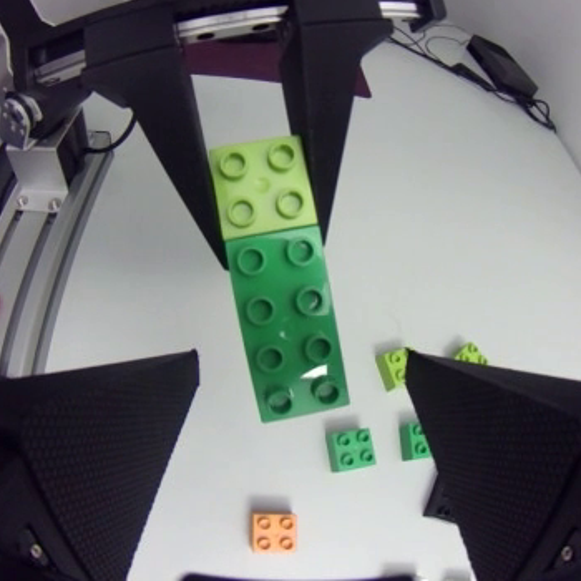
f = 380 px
The length of the green brick at pixel 281,322 is about 61 millimetres.
The width of the green brick at pixel 281,322 is 30 millimetres.
